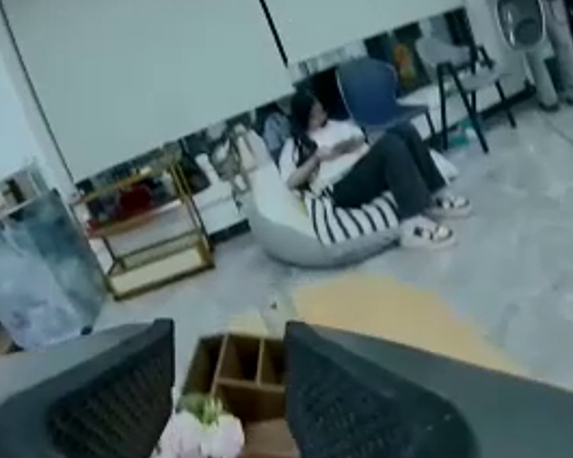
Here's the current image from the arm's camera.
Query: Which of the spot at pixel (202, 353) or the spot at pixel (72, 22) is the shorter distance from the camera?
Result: spot at pixel (202, 353)
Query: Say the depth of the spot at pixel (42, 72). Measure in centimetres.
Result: 166
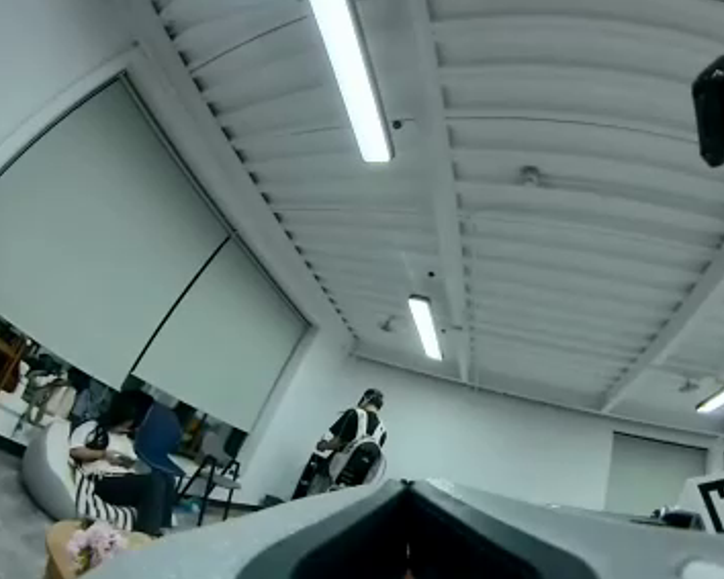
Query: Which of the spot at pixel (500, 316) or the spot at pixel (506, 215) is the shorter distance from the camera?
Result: spot at pixel (506, 215)
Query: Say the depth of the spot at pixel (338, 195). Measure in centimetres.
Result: 265
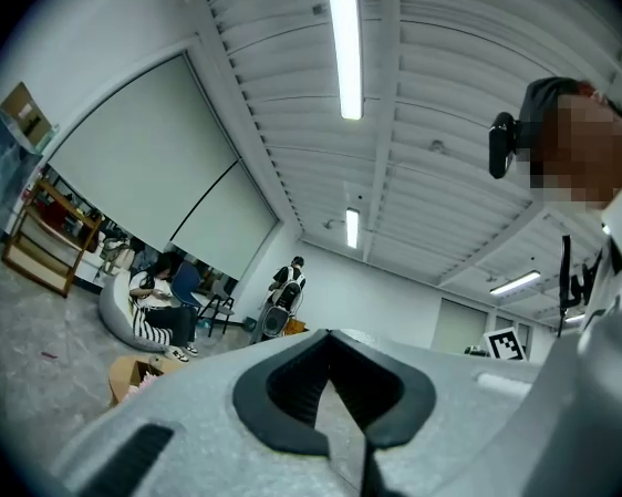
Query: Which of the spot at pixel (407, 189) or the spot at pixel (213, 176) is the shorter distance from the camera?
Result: spot at pixel (407, 189)
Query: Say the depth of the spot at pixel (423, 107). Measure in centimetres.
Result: 104
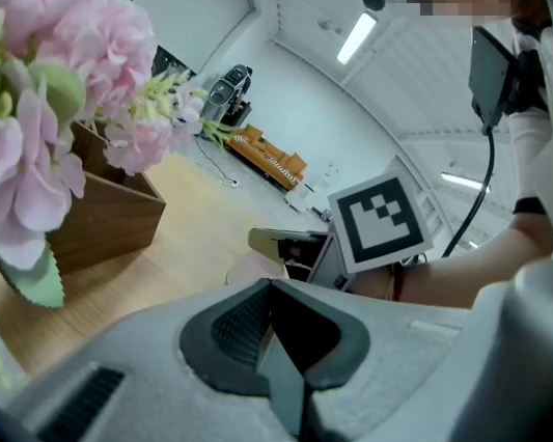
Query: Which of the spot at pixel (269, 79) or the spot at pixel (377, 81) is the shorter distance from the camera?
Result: spot at pixel (377, 81)
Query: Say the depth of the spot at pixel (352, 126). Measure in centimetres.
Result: 307
